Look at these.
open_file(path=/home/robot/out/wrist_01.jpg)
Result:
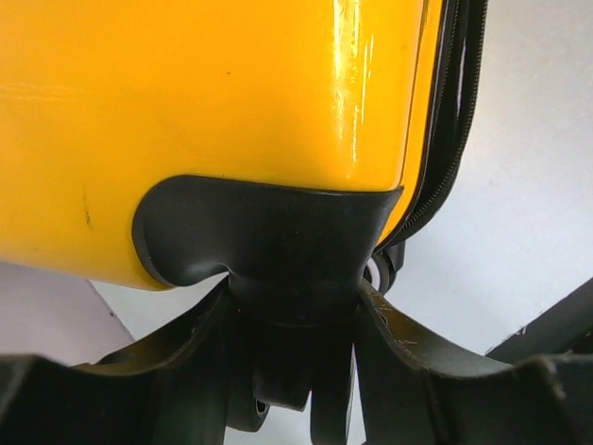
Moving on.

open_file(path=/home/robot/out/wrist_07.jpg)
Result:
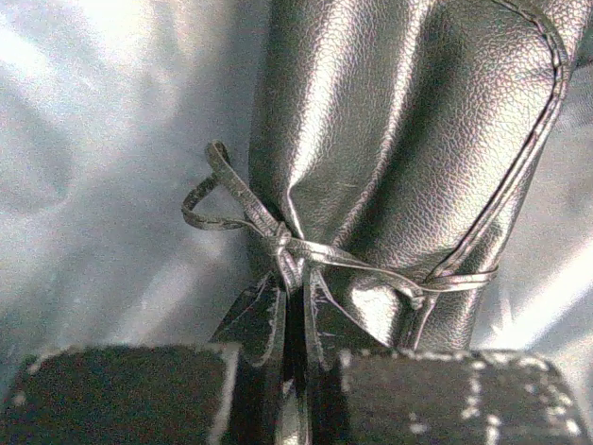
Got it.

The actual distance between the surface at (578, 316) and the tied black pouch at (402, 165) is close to 13.3 centimetres.
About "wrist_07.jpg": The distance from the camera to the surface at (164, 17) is 16.7 centimetres.
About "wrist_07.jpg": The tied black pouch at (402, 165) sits 13.4 centimetres from the camera.
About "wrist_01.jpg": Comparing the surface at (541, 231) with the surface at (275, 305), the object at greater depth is the surface at (541, 231).
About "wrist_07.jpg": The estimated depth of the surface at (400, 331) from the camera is 14.1 centimetres.
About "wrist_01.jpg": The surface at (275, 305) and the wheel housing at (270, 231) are 2.3 centimetres apart.
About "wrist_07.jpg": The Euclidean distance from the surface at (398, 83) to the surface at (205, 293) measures 12.6 centimetres.
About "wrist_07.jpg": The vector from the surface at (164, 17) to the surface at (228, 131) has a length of 5.8 centimetres.
